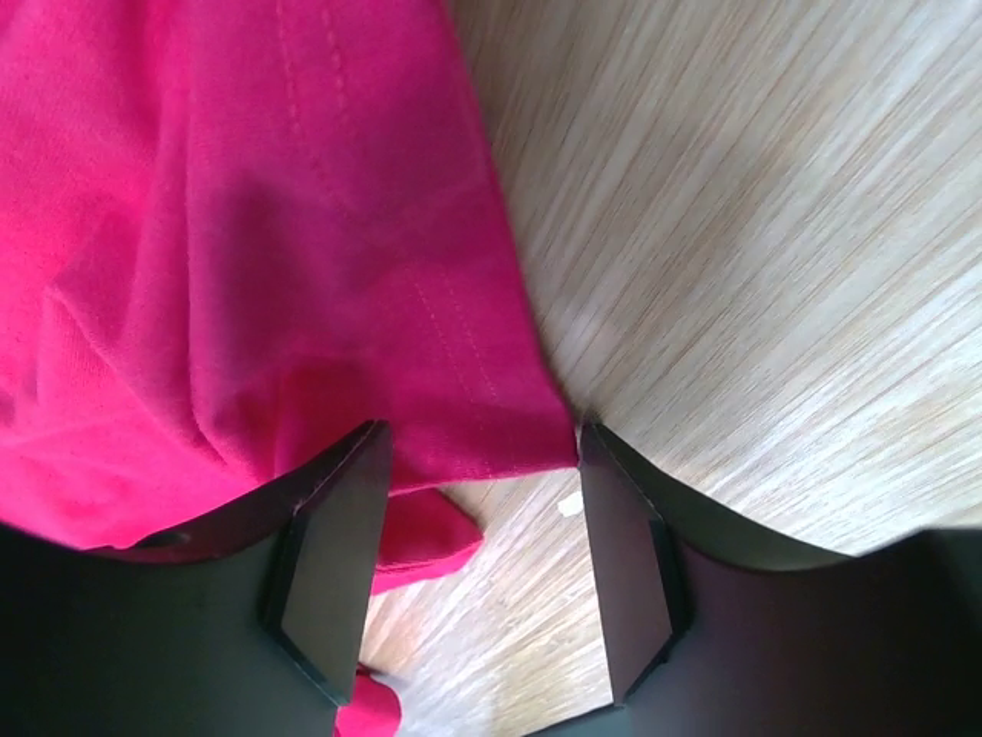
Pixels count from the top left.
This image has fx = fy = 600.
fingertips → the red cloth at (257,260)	6.8 cm.
